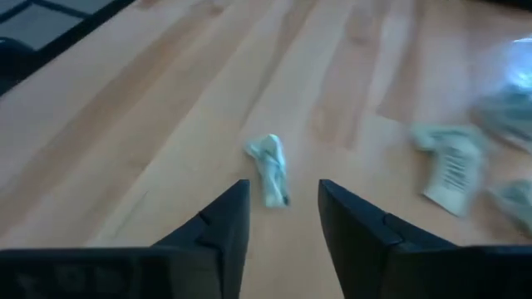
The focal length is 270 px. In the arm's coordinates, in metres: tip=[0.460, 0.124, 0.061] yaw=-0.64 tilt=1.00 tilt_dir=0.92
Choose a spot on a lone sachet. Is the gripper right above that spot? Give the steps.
Lone sachet: pixel (269, 169)
Going straight down, the gripper lands at: (277, 246)
Gap right in the picture ~ -0.005 m
Gap up in the picture ~ 0.049 m
Picture right, in the arm's axes = (cos(yaw), sin(yaw)) = (cos(-0.64), sin(-0.64)) = (0.802, -0.597)
Picture up, in the arm's axes = (-sin(yaw), cos(yaw)) = (0.597, 0.802)
Move = gap right * picture right + gap up * picture up = -0.005 * (0.802, -0.597) + 0.049 * (0.597, 0.802) = (0.025, 0.042) m
Target = tip + move = (0.460, 0.124) + (0.025, 0.042) = (0.485, 0.166) m
Distance to move = sqrt(0.025**2 + 0.042**2) = 0.049 m
Lined up (within 0.02 m)? 0.049 >= 0.02, so no
